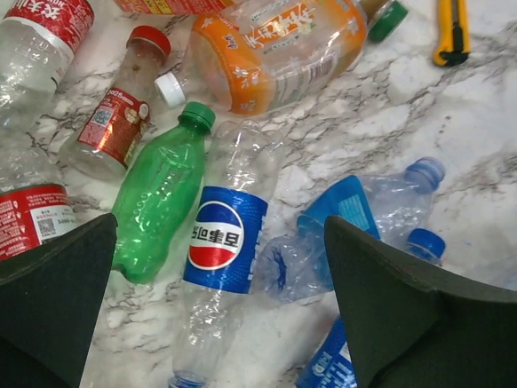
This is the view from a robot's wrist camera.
**In the camera image, the yellow utility knife near (452, 51) is present on which side of the blue-capped Pepsi bottle near (245, 156): left or right?**
right

**Using column numbers that increase to the right, is the column of the blue-capped Pepsi bottle near (245, 156) the bigger number compared with the yellow utility knife near (452, 51)?**
no

**Suppose the wrist-camera picture is spun 180 degrees. Of the yellow utility knife near (452, 51) or the blue-labelled bottle near (387, 206), which ends up closer to the image's top?**
the blue-labelled bottle

